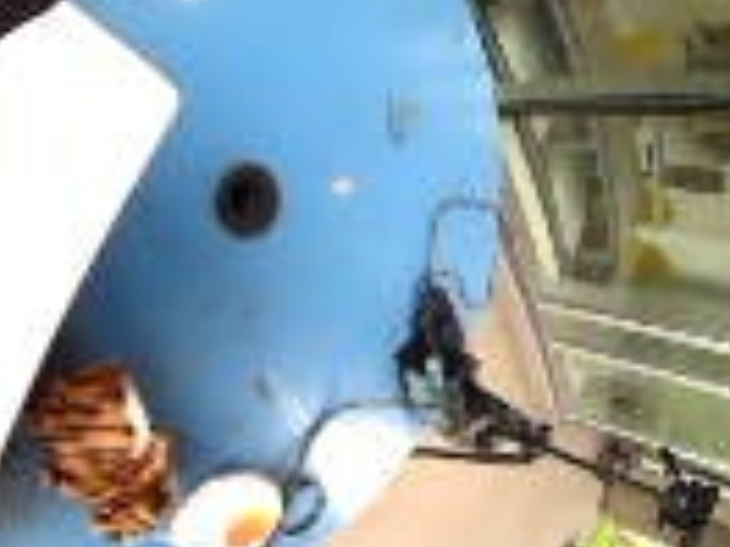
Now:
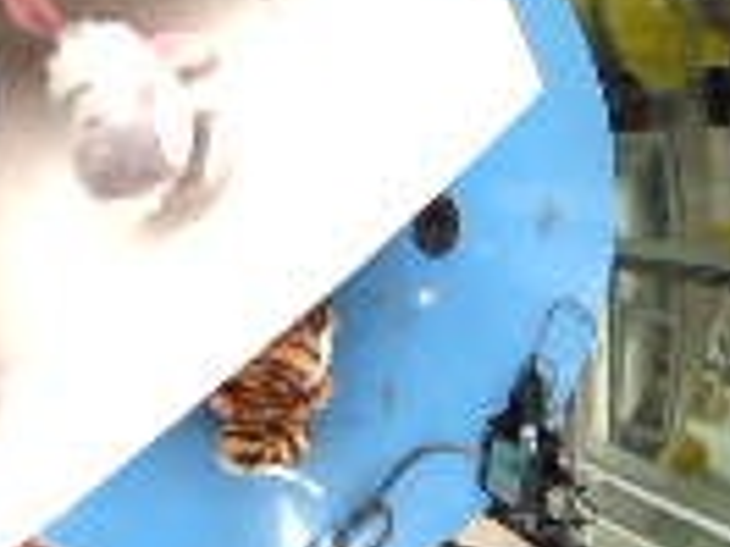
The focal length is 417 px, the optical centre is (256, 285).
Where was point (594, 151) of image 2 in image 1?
[444, 35]
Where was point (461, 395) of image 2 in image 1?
[356, 342]
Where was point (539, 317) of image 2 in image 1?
[422, 230]
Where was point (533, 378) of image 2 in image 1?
[432, 294]
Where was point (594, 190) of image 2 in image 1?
[449, 74]
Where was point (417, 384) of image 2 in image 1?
[293, 360]
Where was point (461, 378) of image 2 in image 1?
[345, 331]
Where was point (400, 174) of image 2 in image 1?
[0, 342]
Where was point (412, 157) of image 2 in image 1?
[6, 312]
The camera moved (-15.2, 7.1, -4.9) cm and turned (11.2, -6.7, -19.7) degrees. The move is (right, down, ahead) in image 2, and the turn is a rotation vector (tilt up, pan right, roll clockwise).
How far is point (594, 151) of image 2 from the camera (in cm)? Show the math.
Same point in image 1: (444, 35)
Lens distortion: too large to triangulate
Depth by eye ~ 55.2 cm
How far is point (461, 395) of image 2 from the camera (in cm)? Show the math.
Same point in image 1: (356, 342)
Lens distortion: too large to triangulate
Depth by eye ~ 52.9 cm
